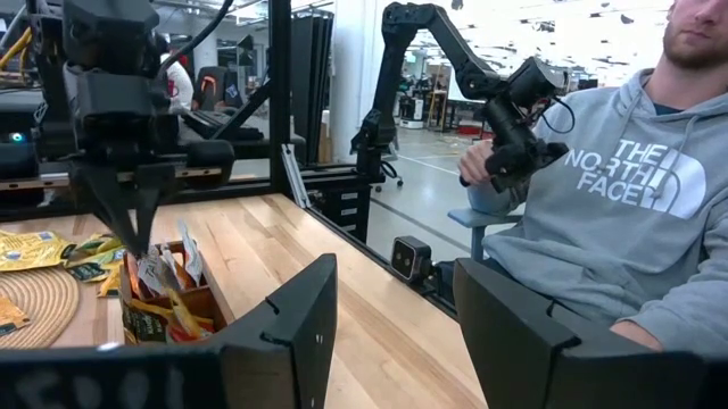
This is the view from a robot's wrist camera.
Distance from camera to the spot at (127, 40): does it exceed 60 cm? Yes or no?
No.
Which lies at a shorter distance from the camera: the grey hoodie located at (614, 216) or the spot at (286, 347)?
The spot at (286, 347).
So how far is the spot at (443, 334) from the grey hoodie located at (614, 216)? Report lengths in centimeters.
35.9 cm.
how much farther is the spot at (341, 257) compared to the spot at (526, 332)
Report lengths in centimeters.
48.2 cm.
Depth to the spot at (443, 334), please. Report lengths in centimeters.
39.3 cm.
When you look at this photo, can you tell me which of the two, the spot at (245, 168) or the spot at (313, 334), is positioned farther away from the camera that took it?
The spot at (245, 168).
